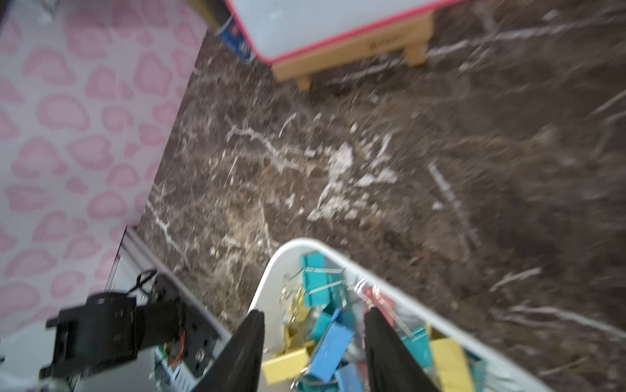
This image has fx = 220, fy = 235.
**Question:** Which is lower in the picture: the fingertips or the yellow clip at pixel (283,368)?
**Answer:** the yellow clip at pixel (283,368)

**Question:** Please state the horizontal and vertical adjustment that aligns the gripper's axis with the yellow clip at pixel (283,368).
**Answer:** left by 2.7 centimeters / down by 14.2 centimeters

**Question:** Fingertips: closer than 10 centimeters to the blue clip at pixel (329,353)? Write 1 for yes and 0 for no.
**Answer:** 0

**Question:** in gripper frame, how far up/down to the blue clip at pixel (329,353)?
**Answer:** down by 11.4 centimeters

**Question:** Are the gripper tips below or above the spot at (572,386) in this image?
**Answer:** above

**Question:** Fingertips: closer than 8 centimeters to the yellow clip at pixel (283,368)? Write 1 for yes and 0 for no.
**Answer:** 0

